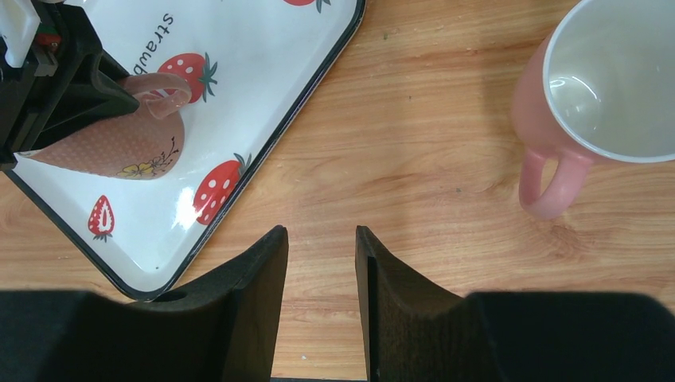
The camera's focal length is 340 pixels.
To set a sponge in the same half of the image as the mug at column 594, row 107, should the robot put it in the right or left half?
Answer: right
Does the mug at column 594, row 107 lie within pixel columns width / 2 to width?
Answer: yes
